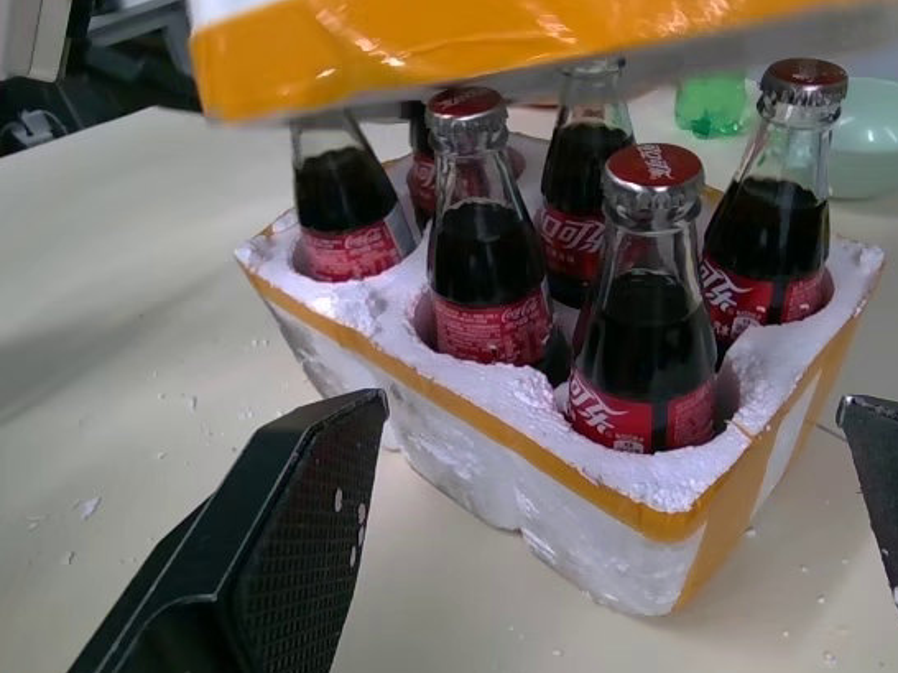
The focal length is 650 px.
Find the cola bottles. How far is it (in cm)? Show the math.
Location: (645, 315)
Opposite edges: (637, 145), (637, 453)
Span in the image = 453 - 145 = 308 px
Actual span ≈ 9.5 cm
Distance from the camera = focal length · actual span / span in the image = 650 · 9.5 / 308 = 20.0 cm
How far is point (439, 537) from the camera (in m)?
0.307
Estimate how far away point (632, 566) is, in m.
0.226
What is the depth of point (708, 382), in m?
0.209
